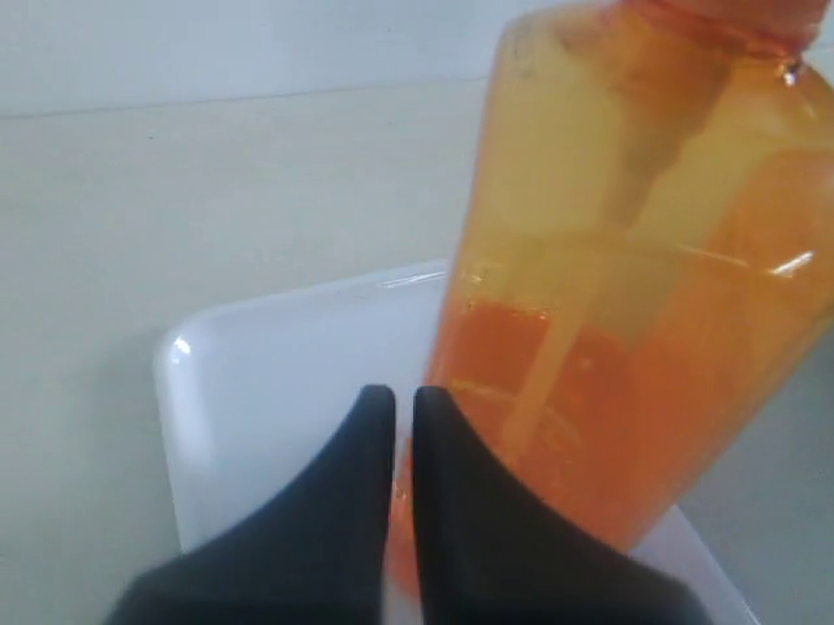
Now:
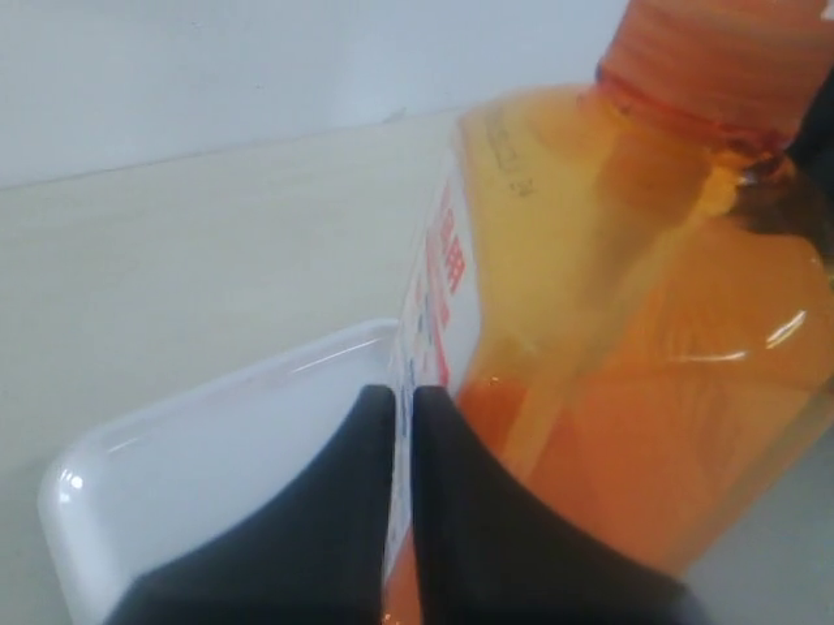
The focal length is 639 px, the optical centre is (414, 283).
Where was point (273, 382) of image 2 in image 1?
[362, 296]
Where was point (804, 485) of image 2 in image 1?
out of view
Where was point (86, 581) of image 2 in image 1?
[182, 431]
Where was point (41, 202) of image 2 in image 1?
[190, 118]
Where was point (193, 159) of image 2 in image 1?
[325, 91]
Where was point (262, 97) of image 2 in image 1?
[395, 35]
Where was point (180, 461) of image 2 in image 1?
[272, 350]
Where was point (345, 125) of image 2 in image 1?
[474, 70]
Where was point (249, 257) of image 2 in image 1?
[361, 184]
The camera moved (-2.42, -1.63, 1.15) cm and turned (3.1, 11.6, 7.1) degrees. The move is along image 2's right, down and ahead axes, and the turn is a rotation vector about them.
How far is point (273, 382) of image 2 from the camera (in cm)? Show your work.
Same point in image 1: (362, 296)
Lens distortion: small
With the camera's turn undone = (362, 296) rotated by (-3.1, -11.6, -7.1) degrees = (232, 347)
Shift in x = 232 - 273 = -41 px
Pixels from centre = 232 - 414 = -182 px
Depth = (focal length * move right - pixels from centre * move ahead) / shift = (639 * (-2.42) - (-182) * 1.15) / (-41) = (-1546.38 - (-209.3)) / (-41) = -1337.08 / (-41) = 32.6 cm
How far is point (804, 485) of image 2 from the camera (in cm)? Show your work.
Same point in image 1: out of view, so can't triangulate
Depth: about 32.8 cm
